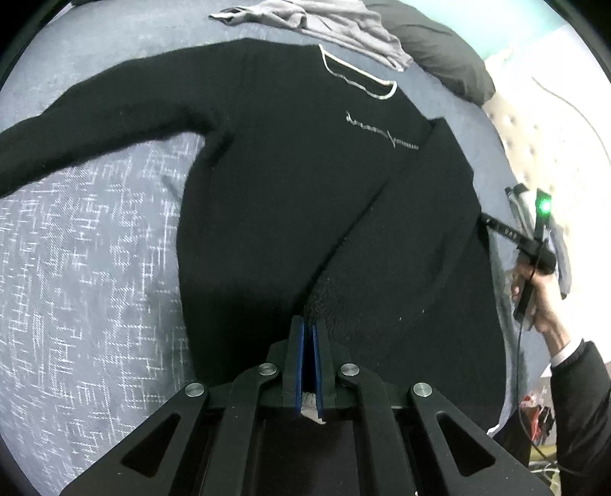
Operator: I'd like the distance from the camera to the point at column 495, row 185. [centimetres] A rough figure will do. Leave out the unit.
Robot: 51
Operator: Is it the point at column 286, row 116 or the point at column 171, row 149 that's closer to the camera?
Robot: point at column 171, row 149
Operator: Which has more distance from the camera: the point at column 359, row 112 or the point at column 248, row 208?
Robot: point at column 359, row 112
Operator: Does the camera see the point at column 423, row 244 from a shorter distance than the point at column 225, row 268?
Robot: no
